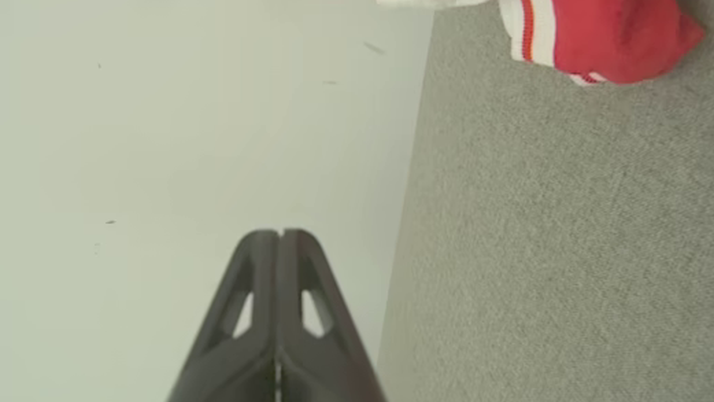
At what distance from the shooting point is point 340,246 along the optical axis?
64.6 cm

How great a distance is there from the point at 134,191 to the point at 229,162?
90 millimetres

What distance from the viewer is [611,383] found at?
22.1 centimetres

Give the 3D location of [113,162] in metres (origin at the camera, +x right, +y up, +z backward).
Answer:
(-0.217, 0.034, -0.583)

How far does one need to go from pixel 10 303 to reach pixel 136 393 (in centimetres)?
16.0

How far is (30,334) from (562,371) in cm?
56.6

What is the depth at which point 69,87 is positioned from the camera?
549 mm

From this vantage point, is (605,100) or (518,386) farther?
(518,386)

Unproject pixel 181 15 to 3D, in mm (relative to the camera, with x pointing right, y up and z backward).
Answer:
(-144, 151, -538)

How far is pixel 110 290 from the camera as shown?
2.098 feet

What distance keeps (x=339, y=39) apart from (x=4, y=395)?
49.8 cm

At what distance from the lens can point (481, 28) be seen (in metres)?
0.316

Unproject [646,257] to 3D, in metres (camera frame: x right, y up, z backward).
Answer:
(0.083, -0.016, -0.203)

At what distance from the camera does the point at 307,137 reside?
60.1 cm

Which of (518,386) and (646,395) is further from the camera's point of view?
(518,386)

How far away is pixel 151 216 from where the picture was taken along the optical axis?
0.611 meters

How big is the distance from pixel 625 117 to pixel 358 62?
0.385m

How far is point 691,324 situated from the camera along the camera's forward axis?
0.187m

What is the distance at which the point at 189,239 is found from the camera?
2.058 feet

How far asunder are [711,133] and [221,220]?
0.497 m
